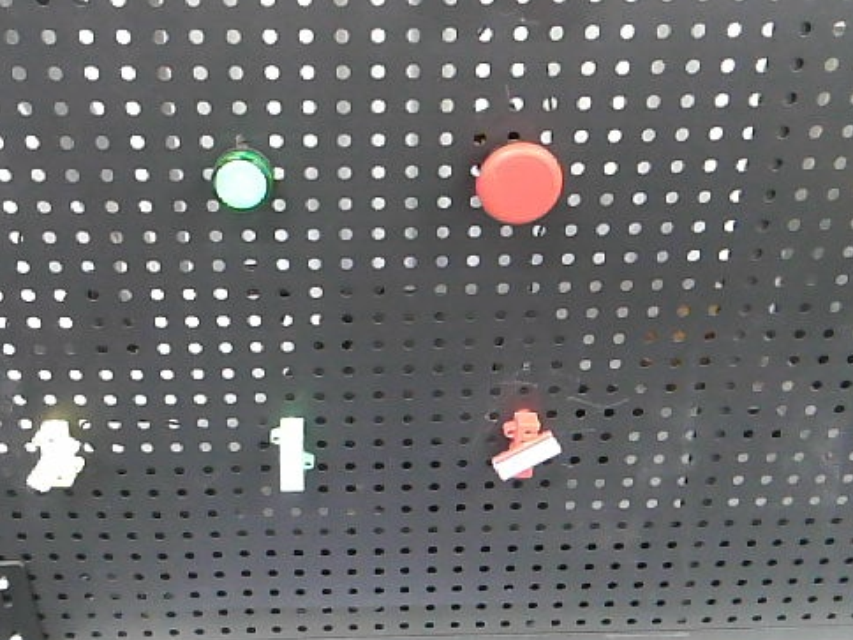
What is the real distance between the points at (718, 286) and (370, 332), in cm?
18.1
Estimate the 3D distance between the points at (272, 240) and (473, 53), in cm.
12.9
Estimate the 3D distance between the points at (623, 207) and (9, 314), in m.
0.311
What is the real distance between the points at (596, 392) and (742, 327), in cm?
8.4
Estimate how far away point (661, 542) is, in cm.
51.9
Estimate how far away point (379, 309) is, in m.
0.442
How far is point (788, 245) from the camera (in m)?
0.436
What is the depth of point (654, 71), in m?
0.394
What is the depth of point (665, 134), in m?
0.407
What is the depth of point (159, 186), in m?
0.407
